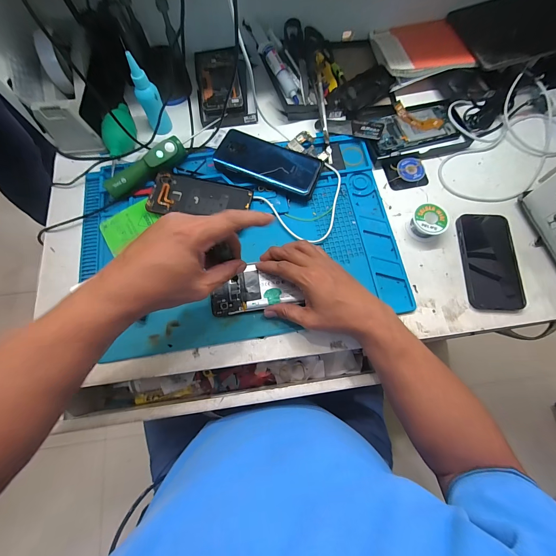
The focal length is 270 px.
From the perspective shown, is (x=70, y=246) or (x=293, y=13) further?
(x=293, y=13)

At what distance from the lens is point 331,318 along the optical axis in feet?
1.090

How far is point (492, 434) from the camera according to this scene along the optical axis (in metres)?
0.319

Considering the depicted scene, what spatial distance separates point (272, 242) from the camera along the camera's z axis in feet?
1.412

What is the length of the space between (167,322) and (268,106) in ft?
1.411

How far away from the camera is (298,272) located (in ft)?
1.148

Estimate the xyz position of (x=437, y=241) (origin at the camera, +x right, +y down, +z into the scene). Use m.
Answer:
(0.251, -0.057, 0.430)

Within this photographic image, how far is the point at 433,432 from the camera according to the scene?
31.8 centimetres

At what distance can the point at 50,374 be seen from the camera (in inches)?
8.95

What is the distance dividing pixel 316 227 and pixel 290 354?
20.0 centimetres

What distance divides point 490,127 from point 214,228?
560mm

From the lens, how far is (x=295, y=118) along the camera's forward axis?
50.9 cm

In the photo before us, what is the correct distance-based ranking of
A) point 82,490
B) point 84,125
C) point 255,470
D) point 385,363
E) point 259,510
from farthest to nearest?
point 82,490, point 84,125, point 385,363, point 255,470, point 259,510

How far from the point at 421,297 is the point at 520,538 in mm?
260

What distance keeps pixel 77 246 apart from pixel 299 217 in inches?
13.99

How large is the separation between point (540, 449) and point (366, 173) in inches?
52.19

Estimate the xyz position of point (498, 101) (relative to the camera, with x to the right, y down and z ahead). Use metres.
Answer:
(0.399, -0.319, 0.495)

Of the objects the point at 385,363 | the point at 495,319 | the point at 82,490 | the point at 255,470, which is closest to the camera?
the point at 255,470

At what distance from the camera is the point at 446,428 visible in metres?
0.315

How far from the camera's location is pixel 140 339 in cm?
38.2

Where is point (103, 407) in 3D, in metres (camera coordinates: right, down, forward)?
(-0.290, 0.215, 0.454)

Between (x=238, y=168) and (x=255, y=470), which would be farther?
(x=238, y=168)

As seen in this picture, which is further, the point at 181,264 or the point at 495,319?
the point at 495,319
